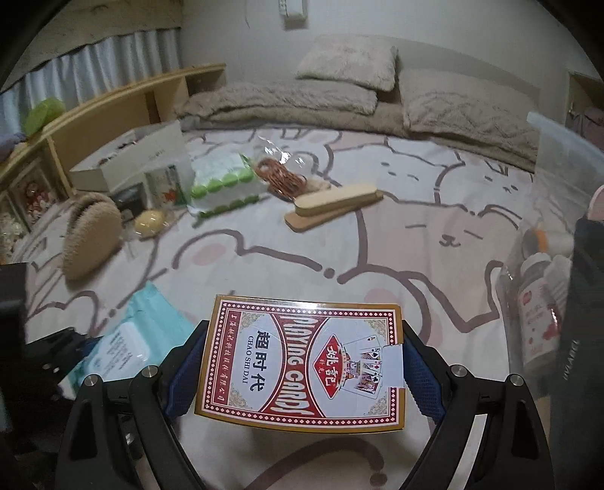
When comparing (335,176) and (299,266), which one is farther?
(335,176)

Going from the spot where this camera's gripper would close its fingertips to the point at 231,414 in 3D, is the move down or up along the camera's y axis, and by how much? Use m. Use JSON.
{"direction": "down", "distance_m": 0.027}

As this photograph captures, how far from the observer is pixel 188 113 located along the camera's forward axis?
2.480 ft

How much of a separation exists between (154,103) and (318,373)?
1.395 metres

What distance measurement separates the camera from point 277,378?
8.8 cm

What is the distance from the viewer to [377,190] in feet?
1.226

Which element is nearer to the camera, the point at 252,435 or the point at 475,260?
the point at 252,435

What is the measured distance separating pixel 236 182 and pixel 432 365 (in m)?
0.343

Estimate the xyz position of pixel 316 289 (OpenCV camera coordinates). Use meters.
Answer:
(0.012, 0.030, 0.234)

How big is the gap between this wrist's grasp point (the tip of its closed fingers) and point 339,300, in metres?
0.099

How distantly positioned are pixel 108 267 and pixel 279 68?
1182mm

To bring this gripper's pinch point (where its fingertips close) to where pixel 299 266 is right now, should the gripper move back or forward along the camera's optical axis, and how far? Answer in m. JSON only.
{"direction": "forward", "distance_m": 0.128}

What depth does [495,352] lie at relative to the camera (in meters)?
0.156

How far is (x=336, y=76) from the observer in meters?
0.662

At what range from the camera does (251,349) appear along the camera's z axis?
0.309 feet

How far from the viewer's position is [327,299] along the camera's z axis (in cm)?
22.4

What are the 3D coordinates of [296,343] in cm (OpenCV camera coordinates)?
(-0.3, 3.7, 9.8)

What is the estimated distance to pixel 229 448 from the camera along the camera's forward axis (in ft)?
0.405

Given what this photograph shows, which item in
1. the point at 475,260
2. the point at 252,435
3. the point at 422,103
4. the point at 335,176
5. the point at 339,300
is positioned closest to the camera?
the point at 252,435

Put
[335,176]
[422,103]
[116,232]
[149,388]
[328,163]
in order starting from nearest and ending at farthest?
1. [149,388]
2. [116,232]
3. [335,176]
4. [328,163]
5. [422,103]

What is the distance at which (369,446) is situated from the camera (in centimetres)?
12.2

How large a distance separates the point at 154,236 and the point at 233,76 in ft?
3.899

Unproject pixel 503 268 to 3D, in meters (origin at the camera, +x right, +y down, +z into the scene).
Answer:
(0.261, 0.011, 0.223)

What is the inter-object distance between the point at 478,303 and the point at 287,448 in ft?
0.764

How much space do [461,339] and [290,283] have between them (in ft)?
0.603

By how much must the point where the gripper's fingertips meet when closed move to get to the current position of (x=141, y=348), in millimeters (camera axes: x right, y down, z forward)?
(-122, 29, 3)

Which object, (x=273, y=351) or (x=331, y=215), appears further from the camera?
(x=331, y=215)
